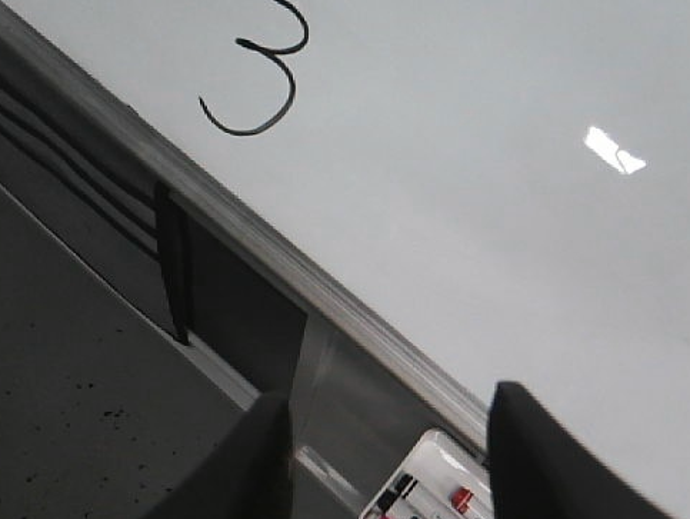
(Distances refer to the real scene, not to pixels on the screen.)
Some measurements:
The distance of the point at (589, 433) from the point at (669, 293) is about 8 cm.
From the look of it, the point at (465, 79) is 31 cm from the camera.
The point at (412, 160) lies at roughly 33 cm from the camera.
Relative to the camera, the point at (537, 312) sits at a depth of 32 cm.
